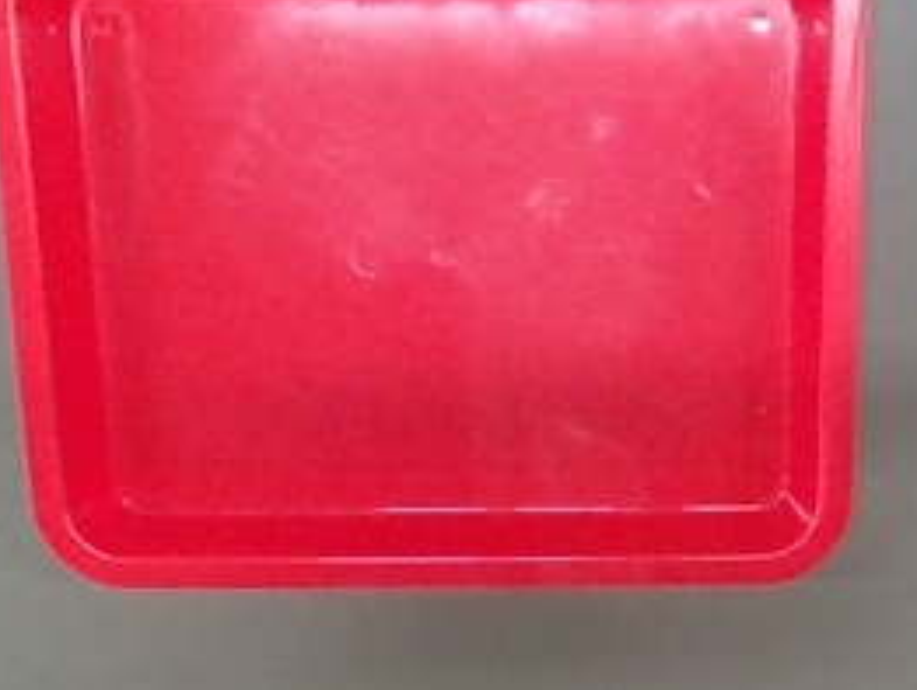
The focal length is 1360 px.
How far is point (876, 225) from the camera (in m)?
0.556
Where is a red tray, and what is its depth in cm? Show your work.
Position in the image: (435, 229)
Endpoints: (8, 246), (859, 246)
Size in the image = 859 - 8 = 851 px
Actual size ≈ 33.2 cm
Depth = focal length × actual size / size in the image = 1360 × 33.2 / 851 = 53.1 cm
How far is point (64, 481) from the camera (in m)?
0.548
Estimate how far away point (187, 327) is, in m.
0.560
